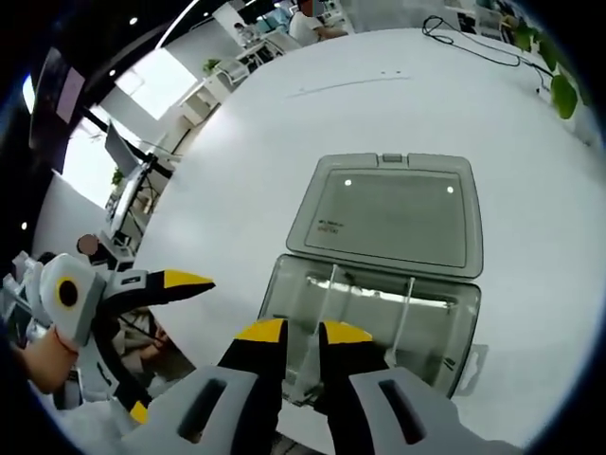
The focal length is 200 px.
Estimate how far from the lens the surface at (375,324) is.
approximately 148 mm
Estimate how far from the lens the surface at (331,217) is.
approximately 182 mm
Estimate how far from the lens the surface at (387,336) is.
approximately 139 mm
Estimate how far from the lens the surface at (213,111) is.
approximately 3515 mm
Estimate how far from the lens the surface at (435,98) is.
approximately 212 mm
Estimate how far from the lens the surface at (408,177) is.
approximately 165 mm
